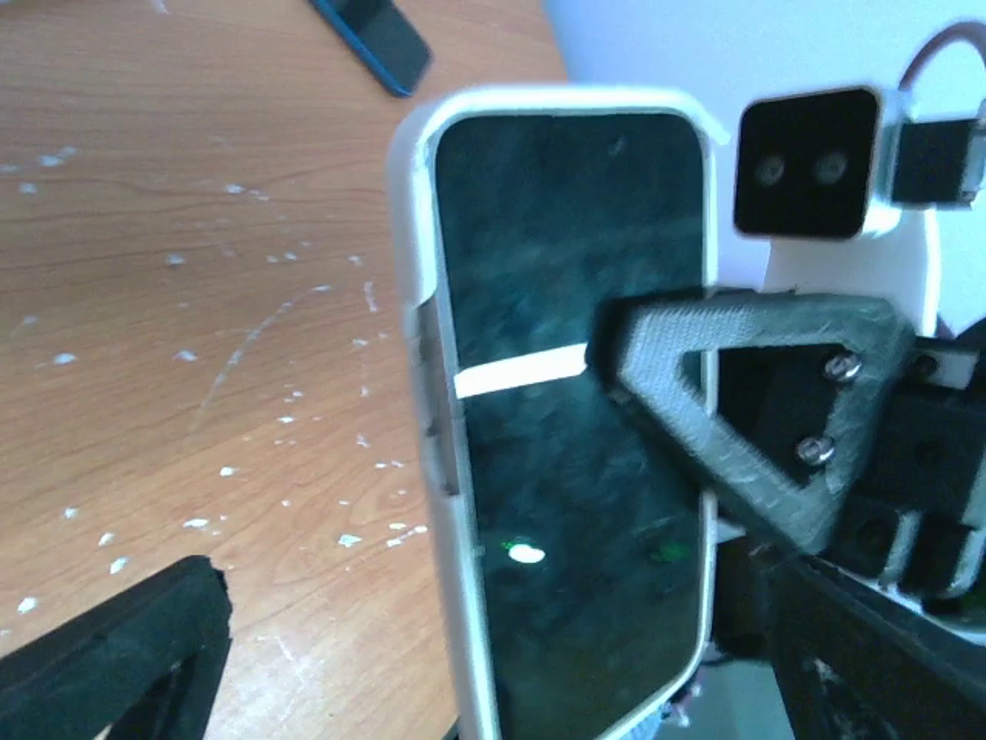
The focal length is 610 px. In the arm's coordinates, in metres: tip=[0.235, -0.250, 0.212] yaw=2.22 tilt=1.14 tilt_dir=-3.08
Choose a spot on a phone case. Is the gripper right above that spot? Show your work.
Phone case: at (419, 253)
Spot straight below the gripper: (65, 619)
Gap right in the image ≈ -0.024 m (as if seen from straight overhead; perspective puts the point's pixel right of the landing spot)
Gap up in the image ≈ 0.050 m
Image right, in the arm's axes = (cos(yaw), sin(yaw)) = (cos(2.22), sin(2.22)) = (-0.605, 0.797)
Image up, in the arm's axes = (-sin(yaw), cos(yaw)) = (-0.797, -0.605)
Move = gap right × image right + gap up × image up = -0.024 × (-0.605, 0.797) + 0.050 × (-0.797, -0.605) = (-0.025, -0.049) m
Goal = tip + move = (0.235, -0.250) + (-0.025, -0.049) = (0.210, -0.299) m
Distance to move = √((-0.025)² + (-0.049)²) = 0.055 m
Lined up (within 0.02 m)? 0.055 ≥ 0.02, so no
